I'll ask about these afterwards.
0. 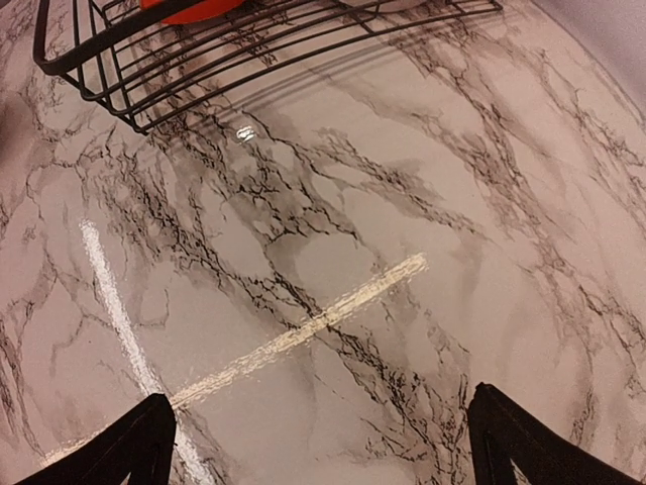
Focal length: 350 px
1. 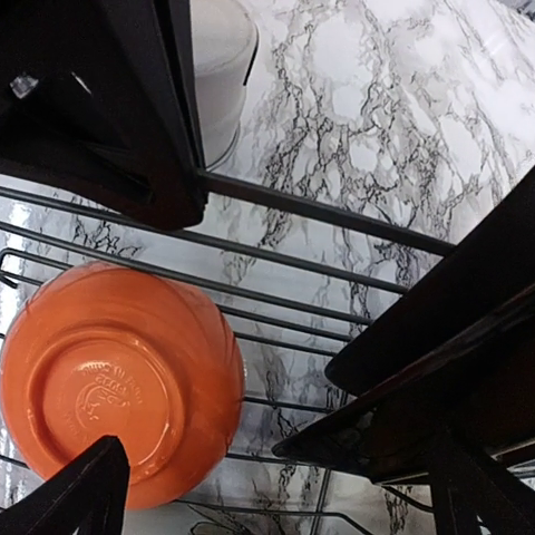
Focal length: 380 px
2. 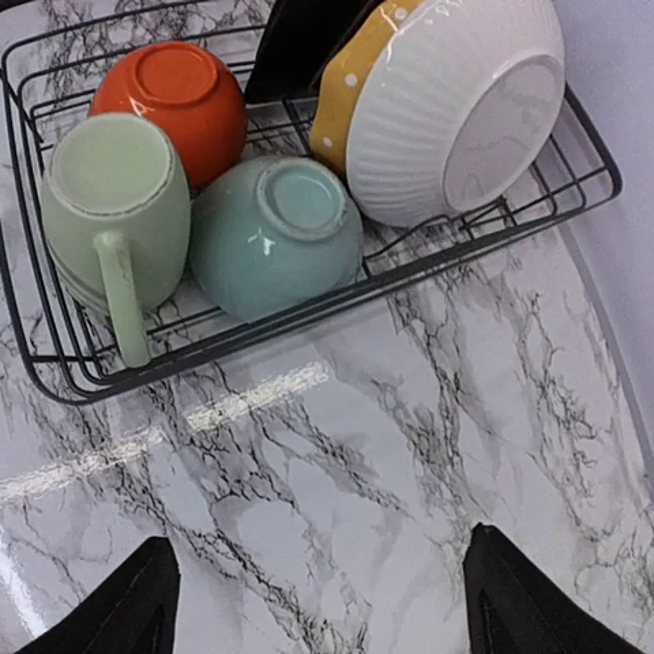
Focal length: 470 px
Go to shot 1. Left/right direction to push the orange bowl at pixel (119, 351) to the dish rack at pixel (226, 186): right.
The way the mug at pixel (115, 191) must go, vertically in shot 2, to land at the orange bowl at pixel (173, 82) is up.
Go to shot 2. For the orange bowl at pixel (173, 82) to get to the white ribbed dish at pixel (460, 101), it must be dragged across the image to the right.
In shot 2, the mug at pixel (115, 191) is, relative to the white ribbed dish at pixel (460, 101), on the left.
